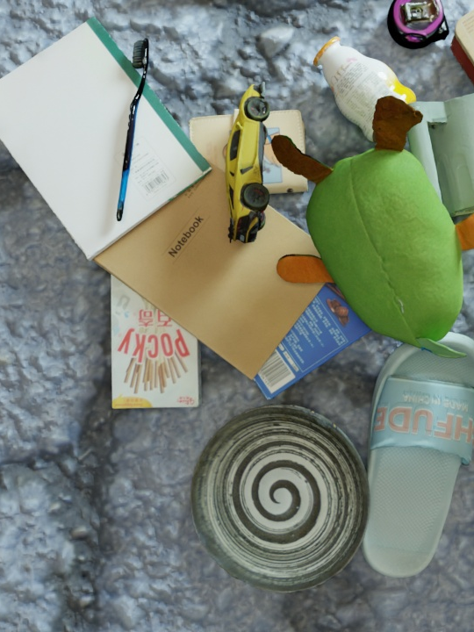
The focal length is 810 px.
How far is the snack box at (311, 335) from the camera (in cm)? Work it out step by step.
Endpoints: (254, 379), (353, 311)
Actual size ≈ 12.0 cm
Size in the image = √((353 - 254)² + (379 - 311)²) = 120 px
Distance = focal length × actual size / size in the image = 810 × 12.0 / 120 = 81.0 cm
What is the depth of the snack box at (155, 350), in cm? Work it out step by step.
Endpoints: (115, 277), (115, 408)
Actual size ≈ 13.1 cm
Size in the image = 408 - 277 = 131 px
Distance = focal length × actual size / size in the image = 810 × 13.1 / 131 = 81.0 cm
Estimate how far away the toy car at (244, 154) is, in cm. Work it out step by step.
Endpoints: (249, 86), (249, 242)
Actual size ≈ 14.7 cm
Size in the image = 242 - 86 = 156 px
Distance = focal length × actual size / size in the image = 810 × 14.7 / 156 = 76.3 cm
